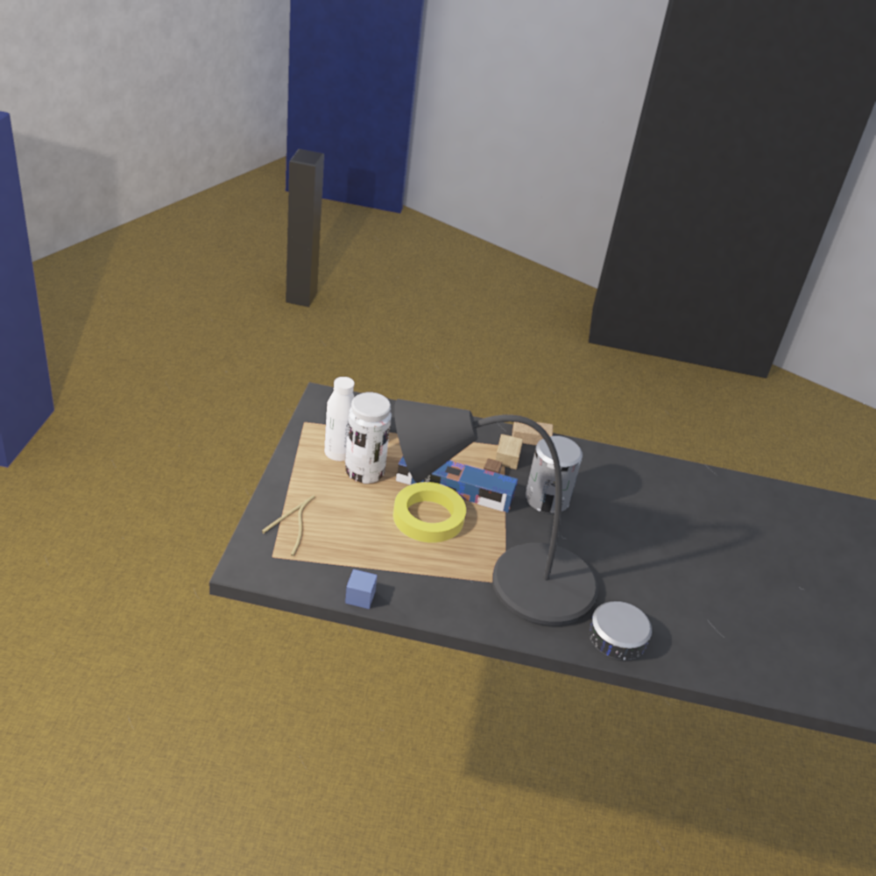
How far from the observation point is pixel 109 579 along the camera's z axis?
102.08 inches

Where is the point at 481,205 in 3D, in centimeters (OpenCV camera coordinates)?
(17.6, -94.5, 416.1)

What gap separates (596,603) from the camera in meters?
1.530

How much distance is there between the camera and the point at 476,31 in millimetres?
3804

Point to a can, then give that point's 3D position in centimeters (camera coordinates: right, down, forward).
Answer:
(620,631), at (25.8, 27.3, 144.6)

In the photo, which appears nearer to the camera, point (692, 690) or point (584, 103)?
point (692, 690)

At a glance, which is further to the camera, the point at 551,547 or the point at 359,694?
the point at 359,694

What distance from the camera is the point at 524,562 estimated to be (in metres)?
1.552

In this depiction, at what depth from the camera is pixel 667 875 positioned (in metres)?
2.148

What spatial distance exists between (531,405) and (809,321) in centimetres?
106.1

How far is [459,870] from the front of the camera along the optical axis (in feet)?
6.901

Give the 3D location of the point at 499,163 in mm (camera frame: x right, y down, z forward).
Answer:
(242, -1077, 4016)

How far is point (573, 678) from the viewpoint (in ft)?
8.273

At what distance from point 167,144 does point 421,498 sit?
284.8cm

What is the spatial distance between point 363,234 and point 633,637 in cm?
298.2

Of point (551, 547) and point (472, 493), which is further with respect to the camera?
point (472, 493)

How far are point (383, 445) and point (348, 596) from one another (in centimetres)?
27.7

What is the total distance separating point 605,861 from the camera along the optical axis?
2.156 m
